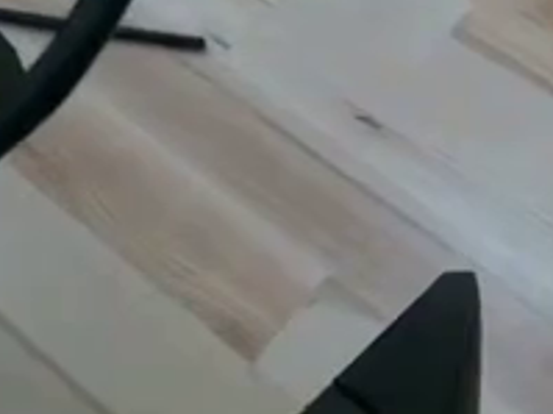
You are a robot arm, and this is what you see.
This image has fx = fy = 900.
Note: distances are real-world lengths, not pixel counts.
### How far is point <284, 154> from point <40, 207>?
Close to 3.9 inches.

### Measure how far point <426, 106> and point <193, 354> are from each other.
Roughly 5.2 inches in a straight line.

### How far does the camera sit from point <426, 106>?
Its depth is about 14.5 inches.

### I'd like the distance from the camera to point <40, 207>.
Depth: 15.1 inches.

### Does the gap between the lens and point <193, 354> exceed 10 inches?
Yes.

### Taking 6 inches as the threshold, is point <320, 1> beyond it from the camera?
Yes.

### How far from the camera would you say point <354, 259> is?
13.8 inches from the camera.

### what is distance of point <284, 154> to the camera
Somewhere near 14.7 inches.

